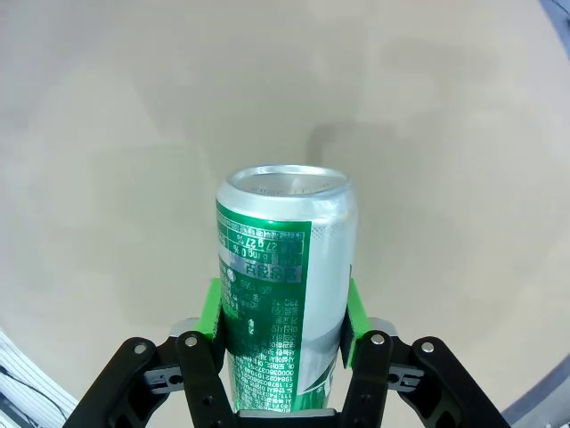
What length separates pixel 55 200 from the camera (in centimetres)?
19.6

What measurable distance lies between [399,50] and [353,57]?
0.104 ft

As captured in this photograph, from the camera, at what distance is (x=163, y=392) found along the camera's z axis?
0.306ft

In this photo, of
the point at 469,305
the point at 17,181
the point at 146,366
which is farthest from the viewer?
the point at 469,305

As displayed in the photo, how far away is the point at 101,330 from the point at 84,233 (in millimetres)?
90

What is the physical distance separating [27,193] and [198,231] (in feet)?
0.49

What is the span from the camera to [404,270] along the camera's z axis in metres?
0.22

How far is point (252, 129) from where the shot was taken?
0.619 feet

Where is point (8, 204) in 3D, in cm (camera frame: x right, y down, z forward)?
(-23.1, -1.3, 19.4)

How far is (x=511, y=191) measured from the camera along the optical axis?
0.21 meters

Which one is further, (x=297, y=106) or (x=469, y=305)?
(x=469, y=305)

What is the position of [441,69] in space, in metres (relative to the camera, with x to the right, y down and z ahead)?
(0.102, -0.099, 0.179)

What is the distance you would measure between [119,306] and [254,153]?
0.16m

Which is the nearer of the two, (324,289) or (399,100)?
(324,289)

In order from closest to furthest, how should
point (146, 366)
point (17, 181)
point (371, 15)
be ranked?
point (146, 366), point (371, 15), point (17, 181)

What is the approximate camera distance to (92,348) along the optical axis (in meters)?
0.24

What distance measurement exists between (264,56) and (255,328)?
5.96 inches

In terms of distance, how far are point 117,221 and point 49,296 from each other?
11.3cm

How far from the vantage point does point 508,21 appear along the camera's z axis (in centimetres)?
16.5

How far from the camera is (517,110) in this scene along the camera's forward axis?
0.19 m

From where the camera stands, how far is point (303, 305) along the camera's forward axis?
0.10 m

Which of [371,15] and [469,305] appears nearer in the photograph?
[371,15]

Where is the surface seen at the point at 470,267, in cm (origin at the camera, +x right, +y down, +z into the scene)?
(14.7, 3.8, 22.7)
